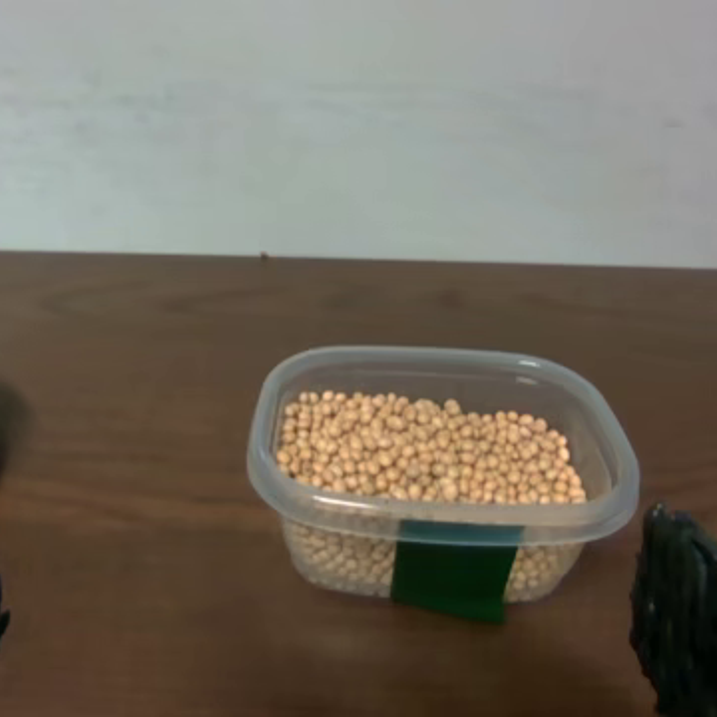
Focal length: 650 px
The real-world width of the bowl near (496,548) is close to 15 cm.
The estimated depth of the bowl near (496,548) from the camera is 25 cm.
